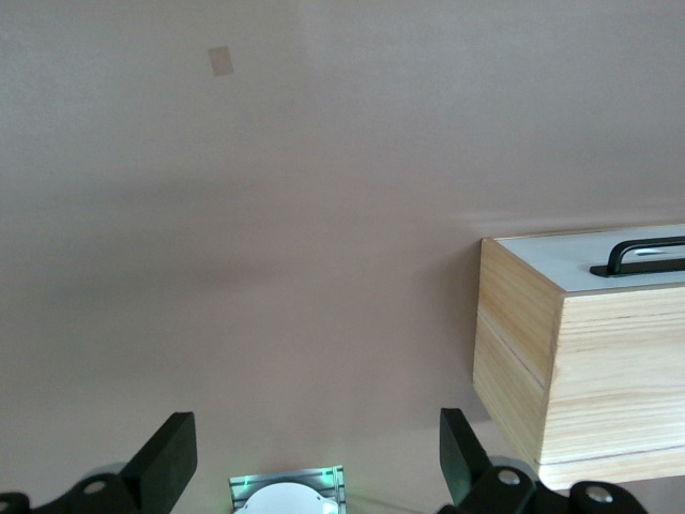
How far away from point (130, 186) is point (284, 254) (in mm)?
215

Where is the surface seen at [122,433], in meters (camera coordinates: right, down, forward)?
(-0.356, 0.273, 0.656)

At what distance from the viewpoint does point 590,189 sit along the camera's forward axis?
1.921ft

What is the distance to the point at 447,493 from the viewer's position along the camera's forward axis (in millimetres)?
766

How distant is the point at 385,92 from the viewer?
20.37 inches

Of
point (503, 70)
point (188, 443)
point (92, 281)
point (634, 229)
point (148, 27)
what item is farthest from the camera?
point (634, 229)

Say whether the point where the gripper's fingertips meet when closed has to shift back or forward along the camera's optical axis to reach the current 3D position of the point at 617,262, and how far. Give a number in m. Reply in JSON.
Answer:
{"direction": "forward", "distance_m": 0.277}

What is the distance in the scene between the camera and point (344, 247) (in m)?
0.582

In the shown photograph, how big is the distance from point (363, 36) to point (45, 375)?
649 millimetres

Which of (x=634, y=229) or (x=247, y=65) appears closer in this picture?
(x=247, y=65)

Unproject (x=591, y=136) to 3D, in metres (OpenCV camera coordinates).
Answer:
(0.334, -0.170, 0.560)

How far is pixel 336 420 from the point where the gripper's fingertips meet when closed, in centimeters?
55.8

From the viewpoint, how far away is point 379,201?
56.5cm

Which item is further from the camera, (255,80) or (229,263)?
(229,263)

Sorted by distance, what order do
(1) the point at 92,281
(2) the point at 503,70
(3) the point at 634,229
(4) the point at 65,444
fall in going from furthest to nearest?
1. (4) the point at 65,444
2. (3) the point at 634,229
3. (1) the point at 92,281
4. (2) the point at 503,70

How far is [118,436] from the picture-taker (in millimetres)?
657

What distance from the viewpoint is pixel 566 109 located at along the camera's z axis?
0.545m

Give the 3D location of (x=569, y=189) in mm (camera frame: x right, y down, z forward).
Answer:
(317, -103, 583)

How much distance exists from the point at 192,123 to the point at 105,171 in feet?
0.418

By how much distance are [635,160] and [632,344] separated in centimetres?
29.5

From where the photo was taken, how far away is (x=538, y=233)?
1.973ft

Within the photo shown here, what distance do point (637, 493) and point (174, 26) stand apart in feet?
3.677

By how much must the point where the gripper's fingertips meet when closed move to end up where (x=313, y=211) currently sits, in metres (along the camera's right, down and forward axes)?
(-0.034, -0.130, 0.396)

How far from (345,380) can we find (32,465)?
0.519 m

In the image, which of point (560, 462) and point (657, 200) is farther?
point (657, 200)

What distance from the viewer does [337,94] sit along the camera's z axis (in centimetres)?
51.3

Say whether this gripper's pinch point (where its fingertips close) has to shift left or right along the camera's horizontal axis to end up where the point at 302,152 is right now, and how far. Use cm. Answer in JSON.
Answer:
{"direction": "left", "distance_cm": 4.6}
